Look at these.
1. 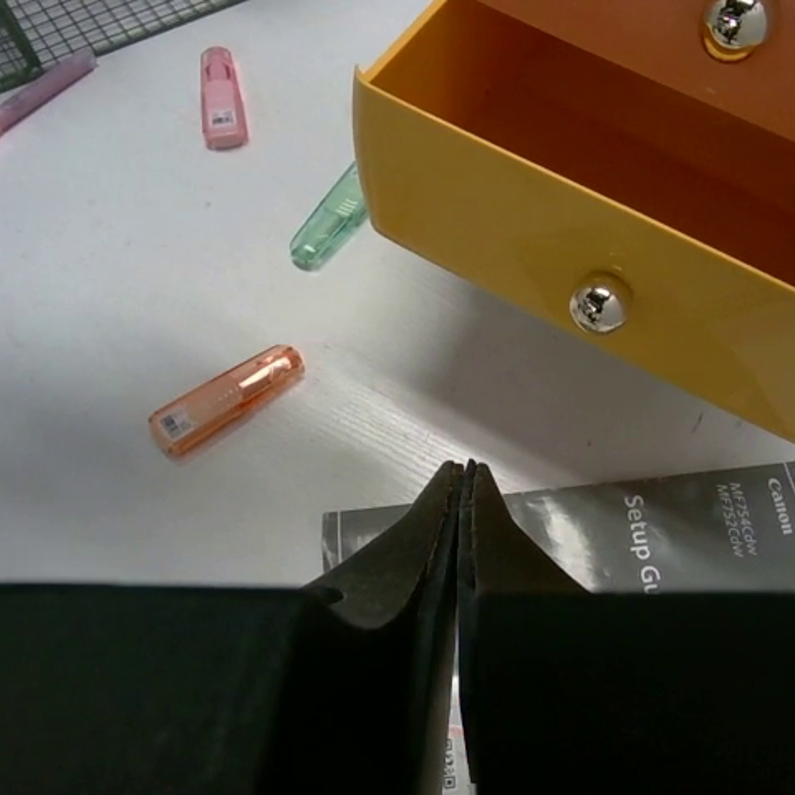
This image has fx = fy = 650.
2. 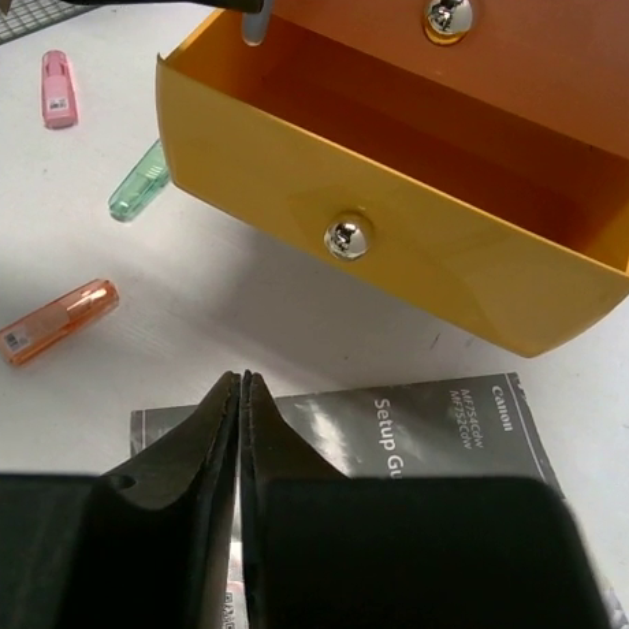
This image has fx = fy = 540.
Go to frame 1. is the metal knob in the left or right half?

right

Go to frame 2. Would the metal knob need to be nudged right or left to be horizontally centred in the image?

left

